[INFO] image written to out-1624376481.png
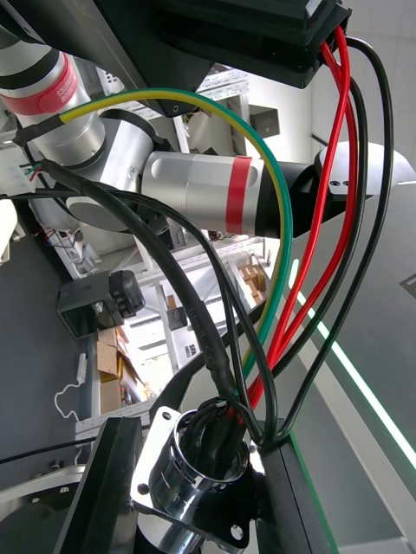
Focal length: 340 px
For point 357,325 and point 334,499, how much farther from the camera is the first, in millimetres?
Estimated 36mm.
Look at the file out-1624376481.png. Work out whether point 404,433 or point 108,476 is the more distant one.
Point 404,433, I'd say.
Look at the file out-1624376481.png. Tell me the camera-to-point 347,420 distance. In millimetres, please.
Around 153mm.
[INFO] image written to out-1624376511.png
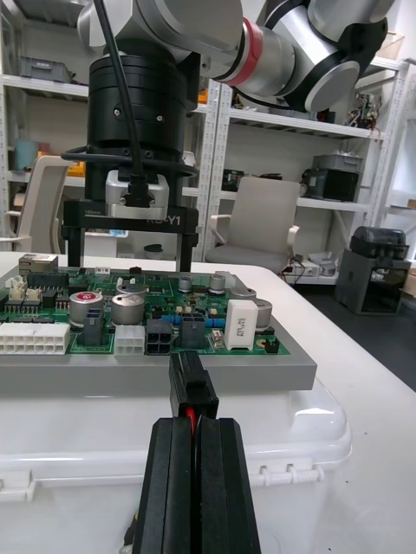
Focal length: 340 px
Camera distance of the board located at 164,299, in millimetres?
Depth: 236mm.
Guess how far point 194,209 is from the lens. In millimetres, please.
It's about 299mm away.
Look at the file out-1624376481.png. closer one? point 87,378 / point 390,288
That would be point 390,288.
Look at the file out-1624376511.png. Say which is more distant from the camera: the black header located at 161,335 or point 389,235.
Point 389,235 sits farther back.
